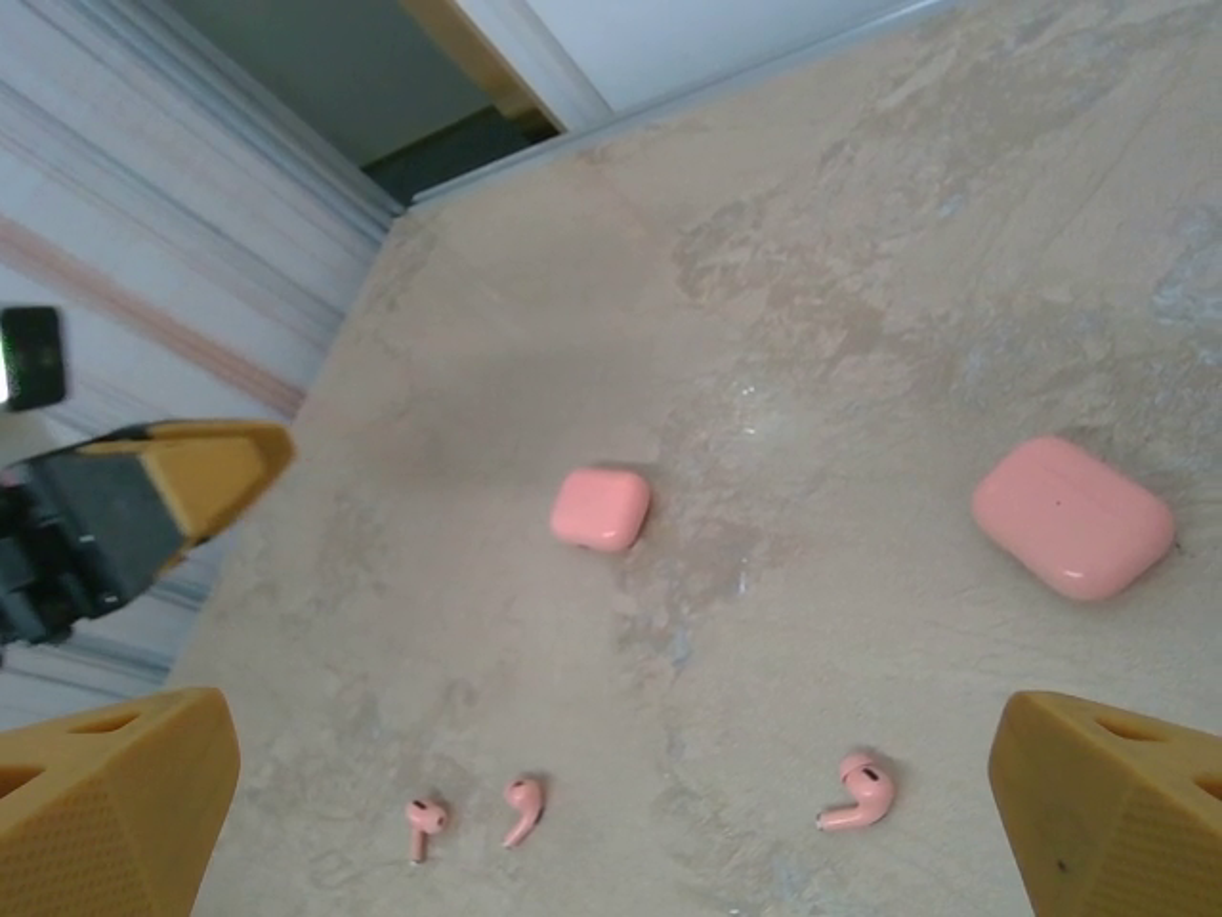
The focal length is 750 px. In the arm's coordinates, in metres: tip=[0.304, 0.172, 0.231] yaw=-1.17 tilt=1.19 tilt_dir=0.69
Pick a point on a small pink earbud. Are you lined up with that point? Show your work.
Small pink earbud: at (867, 784)
Where the gripper would land if it went straight down: (1025, 892)
Gap right in the picture ≈ -0.039 m
Gap up in the picture ≈ 0.035 m
Picture right, in the arm's axes = (cos(yaw), sin(yaw)) = (cos(-1.17), sin(-1.17)) = (0.390, -0.921)
Picture up, in the arm's axes = (-sin(yaw), cos(yaw)) = (0.921, 0.390)
Move = gap right · picture right + gap up · picture up = -0.039 · (0.390, -0.921) + 0.035 · (0.921, 0.390) = (0.017, 0.050) m
Target = tip + move = (0.304, 0.172) + (0.017, 0.050) = (0.321, 0.222) m
Distance to move = √(0.017² + 0.050²) = 0.053 m
Lined up (within 0.02 m)? 0.053 ≥ 0.02, so no
